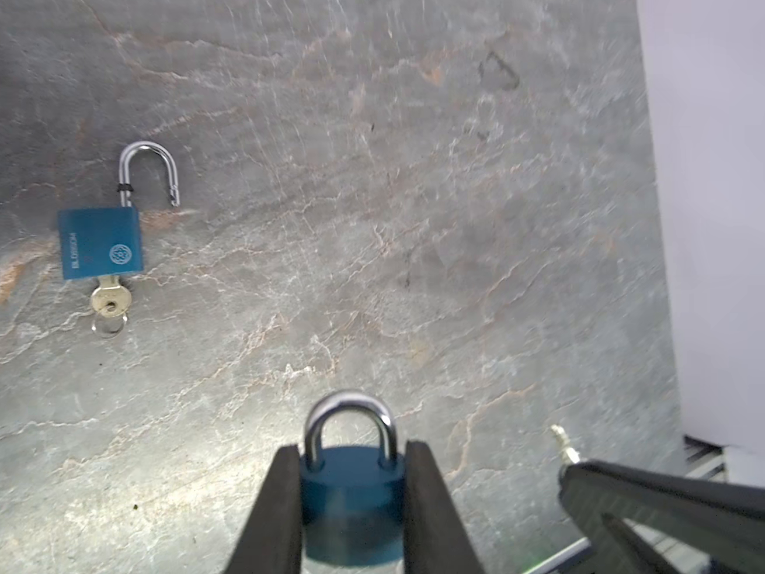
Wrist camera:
What's the camera depth reading for the blue padlock at (x=353, y=507) (metres)? 0.073
Is the blue padlock at (x=353, y=507) small enough across to fit a 0.042 m opening? Yes.
